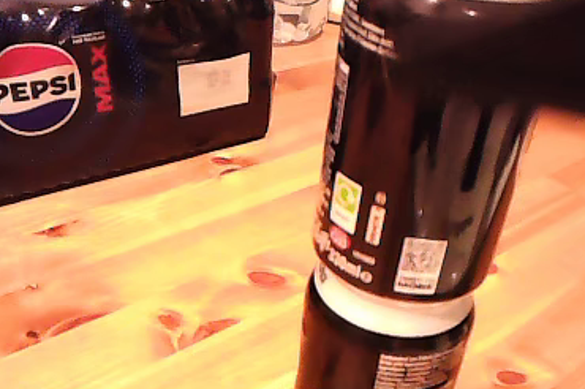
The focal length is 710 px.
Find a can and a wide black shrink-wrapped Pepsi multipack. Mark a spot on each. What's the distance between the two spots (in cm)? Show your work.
Can: at (419, 160), depth ≈ 19.9 cm
Wide black shrink-wrapped Pepsi multipack: at (15, 56), depth ≈ 41.9 cm
Offset across the image ≈ 22.9 cm
Depth offset = 41.9 − 19.9 = 22.0 cm
Total distance = √(offset across the image² + depth offset²) = √(22.9² + 22.0²) = 31.8 cm
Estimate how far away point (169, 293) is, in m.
0.408
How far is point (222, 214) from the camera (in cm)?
48.2
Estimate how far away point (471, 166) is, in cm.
20.1
